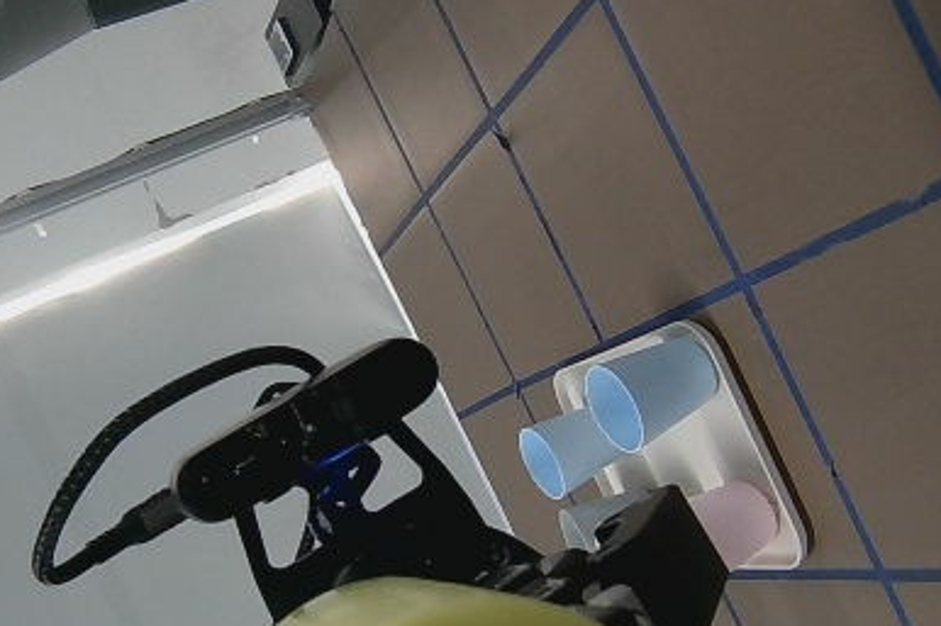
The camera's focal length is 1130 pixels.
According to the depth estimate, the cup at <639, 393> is 88.1 cm from the camera.
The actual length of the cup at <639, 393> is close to 10.4 cm.
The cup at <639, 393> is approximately 6.4 cm in width.
